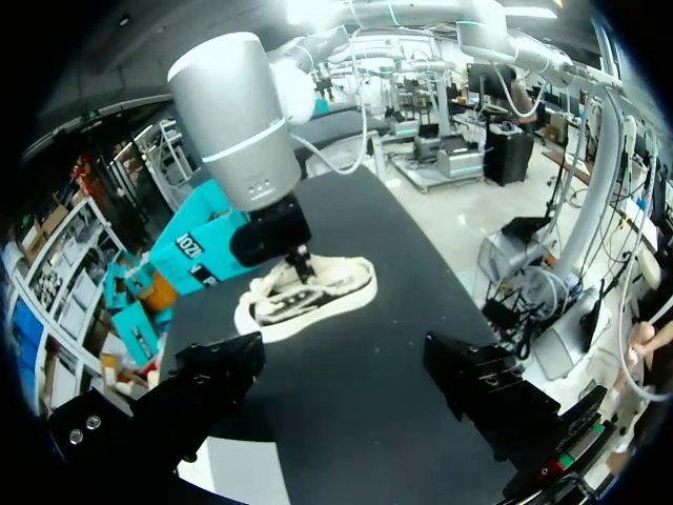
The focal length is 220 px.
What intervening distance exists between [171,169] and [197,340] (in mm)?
3864

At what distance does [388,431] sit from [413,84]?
3.892 meters

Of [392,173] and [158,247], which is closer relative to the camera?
[158,247]

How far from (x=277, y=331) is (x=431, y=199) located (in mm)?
1776

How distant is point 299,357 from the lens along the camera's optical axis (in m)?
0.331

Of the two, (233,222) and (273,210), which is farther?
(233,222)

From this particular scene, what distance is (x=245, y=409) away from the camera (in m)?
0.275

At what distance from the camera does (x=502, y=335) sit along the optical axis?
77.5 centimetres

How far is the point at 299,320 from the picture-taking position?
0.348m

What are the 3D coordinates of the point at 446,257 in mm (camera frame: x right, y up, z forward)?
(655, 9, 1300)

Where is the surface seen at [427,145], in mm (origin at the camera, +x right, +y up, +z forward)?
(885, 1179, 1990)

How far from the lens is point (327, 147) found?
1.268m

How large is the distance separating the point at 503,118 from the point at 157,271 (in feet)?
10.607

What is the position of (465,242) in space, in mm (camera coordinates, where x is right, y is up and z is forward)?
(831, 110, 1345)

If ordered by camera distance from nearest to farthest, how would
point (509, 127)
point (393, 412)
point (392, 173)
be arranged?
point (393, 412)
point (509, 127)
point (392, 173)

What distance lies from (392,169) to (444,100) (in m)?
0.986

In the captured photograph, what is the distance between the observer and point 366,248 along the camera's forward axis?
1.530ft

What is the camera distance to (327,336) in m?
0.347

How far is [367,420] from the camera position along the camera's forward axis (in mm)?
240

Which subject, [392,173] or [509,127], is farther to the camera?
[392,173]

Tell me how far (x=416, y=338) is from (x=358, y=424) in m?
0.154

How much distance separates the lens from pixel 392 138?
2.841 m

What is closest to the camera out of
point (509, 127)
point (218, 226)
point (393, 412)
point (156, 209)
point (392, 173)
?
point (393, 412)
